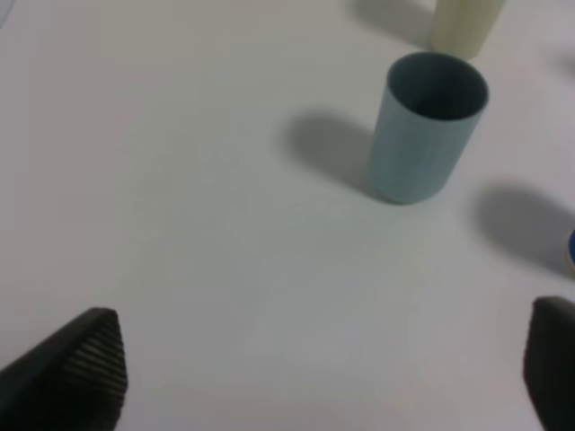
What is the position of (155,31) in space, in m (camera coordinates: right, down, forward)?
(-0.130, -0.179, 0.546)

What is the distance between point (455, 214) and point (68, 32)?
402mm

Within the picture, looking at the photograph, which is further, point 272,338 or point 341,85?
point 341,85

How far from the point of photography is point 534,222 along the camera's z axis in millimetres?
414

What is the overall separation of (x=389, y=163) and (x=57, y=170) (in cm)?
25.2

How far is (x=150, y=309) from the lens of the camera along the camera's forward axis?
35.0 cm

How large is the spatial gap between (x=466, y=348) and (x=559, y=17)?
431 millimetres

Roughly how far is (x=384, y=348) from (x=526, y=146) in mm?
237

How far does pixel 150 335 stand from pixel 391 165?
0.20 meters

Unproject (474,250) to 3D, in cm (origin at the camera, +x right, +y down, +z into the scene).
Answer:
(13.5, 2.8, 39.3)

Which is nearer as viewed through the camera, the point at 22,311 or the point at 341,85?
the point at 22,311

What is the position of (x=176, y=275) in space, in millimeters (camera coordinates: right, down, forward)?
(-74, 42, 367)

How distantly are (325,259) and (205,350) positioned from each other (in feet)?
0.34

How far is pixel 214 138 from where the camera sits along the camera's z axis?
45.5 cm

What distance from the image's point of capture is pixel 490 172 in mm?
445

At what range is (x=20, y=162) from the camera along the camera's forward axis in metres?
0.43

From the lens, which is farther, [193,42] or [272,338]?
[193,42]

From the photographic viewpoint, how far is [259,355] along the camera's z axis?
33.3cm

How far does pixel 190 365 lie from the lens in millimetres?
326

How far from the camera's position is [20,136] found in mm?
445

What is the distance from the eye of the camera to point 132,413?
1.005ft
